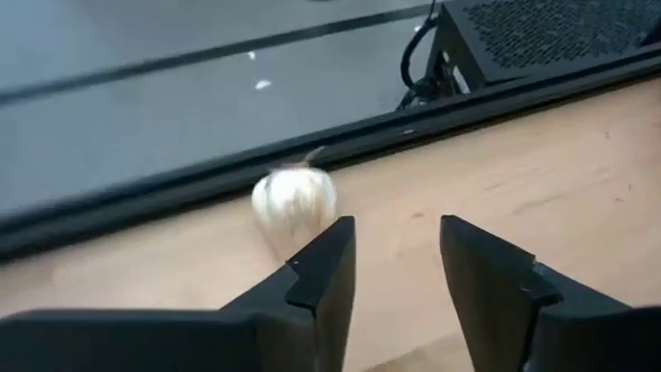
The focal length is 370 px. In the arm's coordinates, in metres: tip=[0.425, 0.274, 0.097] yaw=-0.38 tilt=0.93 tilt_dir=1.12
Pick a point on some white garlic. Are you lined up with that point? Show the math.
White garlic: pixel (294, 199)
Going straight down, the gripper lands at: (364, 310)
Offset right in the picture ≈ -0.037 m
Offset up in the picture ≈ 0.040 m
Picture right, in the arm's axes = (cos(yaw), sin(yaw)) = (cos(-0.38), sin(-0.38)) = (0.929, -0.371)
Picture up, in the arm's axes = (-sin(yaw), cos(yaw)) = (0.371, 0.929)
Move = offset right × picture right + offset up × picture up = -0.037 × (0.929, -0.371) + 0.040 × (0.371, 0.929) = (-0.020, 0.051) m
Goal = tip + move = (0.425, 0.274) + (-0.020, 0.051) = (0.405, 0.325) m
Length of the move = √((-0.020)² + 0.051²) = 0.055 m
Lined up (within 0.02 m)? 0.055 ≥ 0.02, so no
